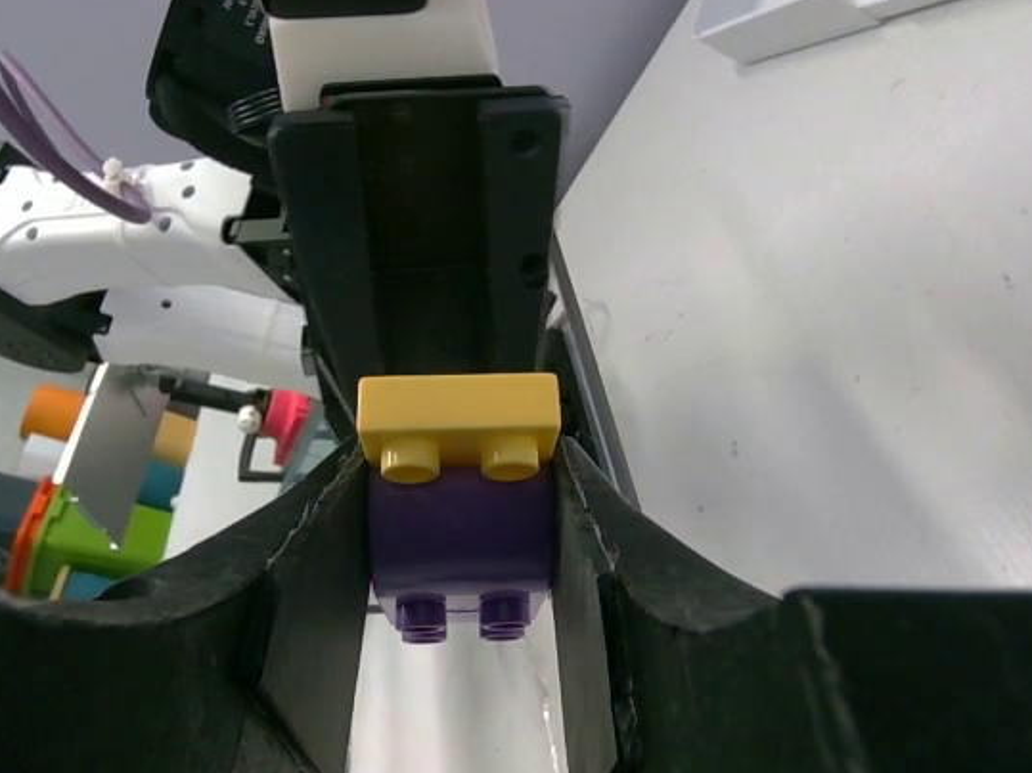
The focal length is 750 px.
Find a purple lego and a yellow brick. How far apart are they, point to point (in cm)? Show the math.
Purple lego: at (462, 542), depth ≈ 12.4 cm
Yellow brick: at (496, 421), depth ≈ 11.8 cm
Offset across the image ≈ 2.1 cm
Depth offset = 12.4 - 11.8 = 0.6 cm
Straight-line distance = √(offset across the image² + depth offset²) = √(2.1² + 0.6²) = 2.2 cm
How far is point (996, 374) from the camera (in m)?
0.29
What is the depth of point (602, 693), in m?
0.06
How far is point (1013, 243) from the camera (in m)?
0.30
